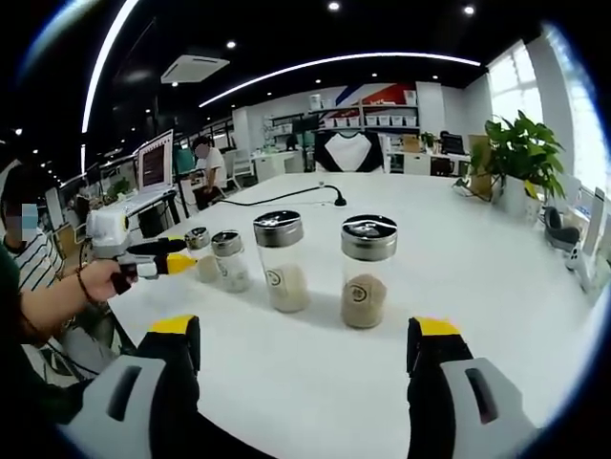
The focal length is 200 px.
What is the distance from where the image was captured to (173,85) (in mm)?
2355

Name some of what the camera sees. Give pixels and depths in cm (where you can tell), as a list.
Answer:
- tall bottles (368, 271): 17.0 cm
- white table (496, 276)

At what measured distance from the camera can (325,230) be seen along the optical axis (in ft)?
1.488

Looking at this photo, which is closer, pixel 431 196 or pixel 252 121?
pixel 431 196

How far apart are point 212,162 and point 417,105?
15.116 feet

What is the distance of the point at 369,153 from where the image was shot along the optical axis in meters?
1.229

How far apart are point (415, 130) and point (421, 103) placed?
2.466 ft

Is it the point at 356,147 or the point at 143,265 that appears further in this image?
the point at 356,147

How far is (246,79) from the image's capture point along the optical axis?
343.9cm

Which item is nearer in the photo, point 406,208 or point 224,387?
point 224,387

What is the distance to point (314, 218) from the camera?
0.530m

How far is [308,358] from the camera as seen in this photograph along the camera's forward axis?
0.594ft

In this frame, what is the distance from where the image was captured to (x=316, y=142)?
51.16 inches

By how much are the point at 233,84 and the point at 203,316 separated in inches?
196.05

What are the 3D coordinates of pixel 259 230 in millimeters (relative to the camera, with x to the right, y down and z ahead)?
(-46, 2, 209)

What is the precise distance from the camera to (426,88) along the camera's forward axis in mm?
3294

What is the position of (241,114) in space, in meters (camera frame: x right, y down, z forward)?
(-1.934, -3.575, 5.340)

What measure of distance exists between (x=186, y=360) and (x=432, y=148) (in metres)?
3.156
